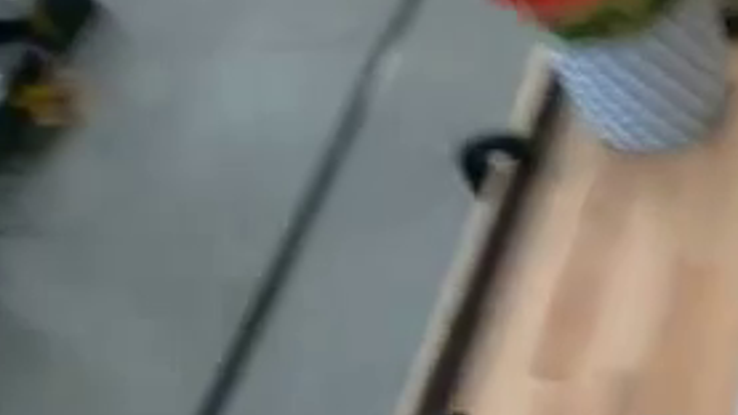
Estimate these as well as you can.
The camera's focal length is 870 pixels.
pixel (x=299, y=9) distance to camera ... 2.90m
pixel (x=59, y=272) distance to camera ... 2.63m
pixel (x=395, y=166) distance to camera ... 2.20m
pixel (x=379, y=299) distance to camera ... 1.95m
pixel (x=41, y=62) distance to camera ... 3.26m
